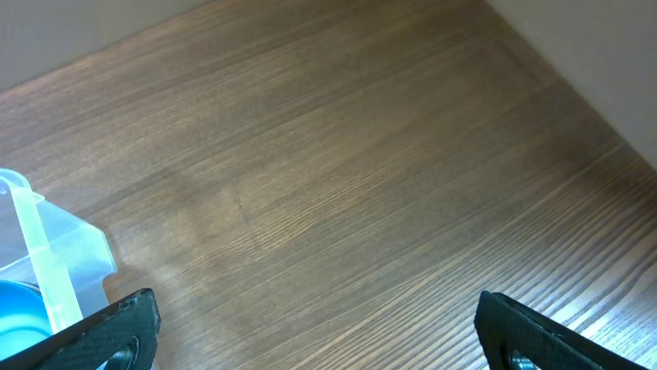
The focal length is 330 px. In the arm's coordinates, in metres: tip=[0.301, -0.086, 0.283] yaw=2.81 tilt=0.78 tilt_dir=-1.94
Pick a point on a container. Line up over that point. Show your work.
Container: at (78, 262)
Going straight down, the gripper lands at: (315, 305)
Error right in the picture ~ -0.231 m
Error up in the picture ~ 0.037 m
Picture right, in the arm's axes = (cos(yaw), sin(yaw)) = (cos(2.81), sin(2.81)) = (-0.946, 0.326)
Picture up, in the arm's axes = (-sin(yaw), cos(yaw)) = (-0.326, -0.946)
Move = error right * picture right + error up * picture up = -0.231 * (-0.946, 0.326) + 0.037 * (-0.326, -0.946) = (0.206, -0.110) m
Target = tip + move = (0.301, -0.086) + (0.206, -0.110) = (0.507, -0.196) m
Length of the move = sqrt(0.206**2 + (-0.110)**2) = 0.234 m
Lined up already (within 0.02 m)? 0.234 >= 0.02, so no
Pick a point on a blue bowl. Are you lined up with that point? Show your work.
Blue bowl: at (26, 329)
Going straight down, the gripper lands at: (315, 305)
Error right in the picture ~ -0.270 m
Error up in the picture ~ -0.023 m
Picture right, in the arm's axes = (cos(yaw), sin(yaw)) = (cos(2.81), sin(2.81)) = (-0.946, 0.326)
Picture up, in the arm's axes = (-sin(yaw), cos(yaw)) = (-0.326, -0.946)
Move = error right * picture right + error up * picture up = -0.270 * (-0.946, 0.326) + (-0.023) * (-0.326, -0.946) = (0.263, -0.066) m
Target = tip + move = (0.301, -0.086) + (0.263, -0.066) = (0.564, -0.152) m
Length of the move = sqrt(0.263**2 + (-0.066)**2) = 0.271 m
Lined up (within 0.02 m)? 0.271 >= 0.02, so no
